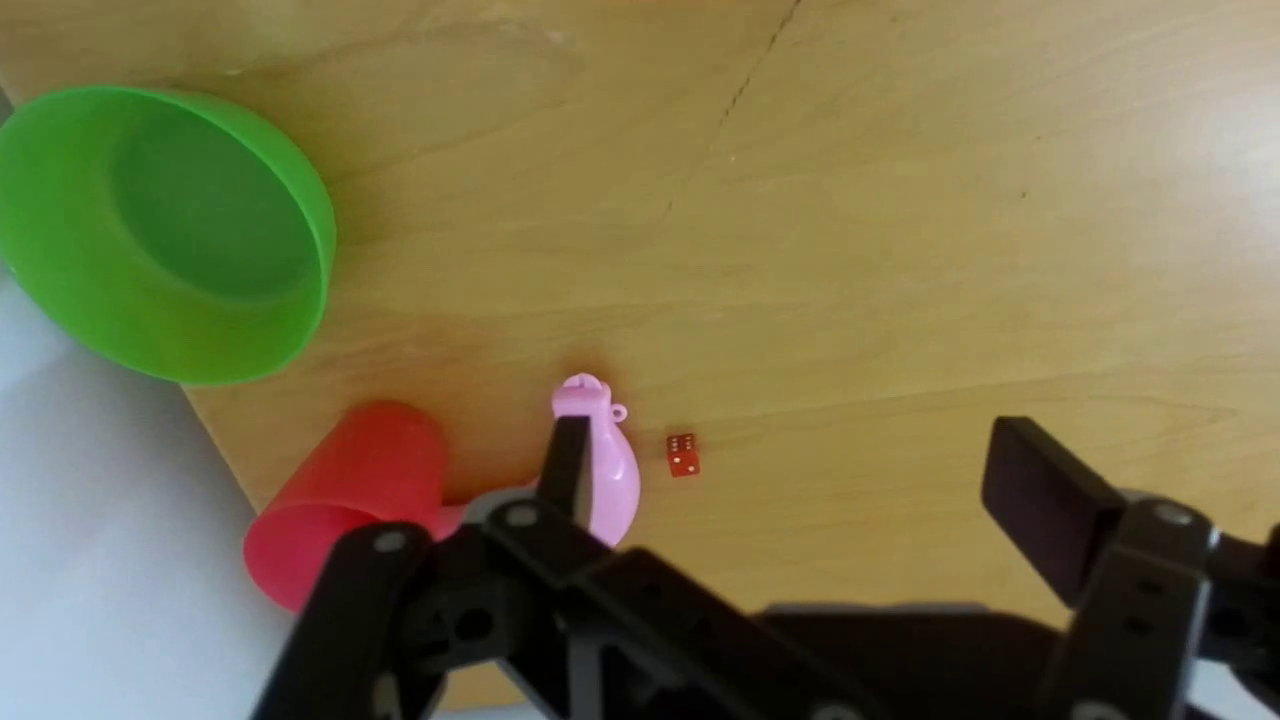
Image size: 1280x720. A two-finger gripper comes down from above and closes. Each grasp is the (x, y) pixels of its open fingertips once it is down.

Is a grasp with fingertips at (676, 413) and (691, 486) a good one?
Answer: Yes

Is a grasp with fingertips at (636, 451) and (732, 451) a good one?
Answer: No

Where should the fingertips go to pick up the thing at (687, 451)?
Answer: [[682, 424], [684, 477]]

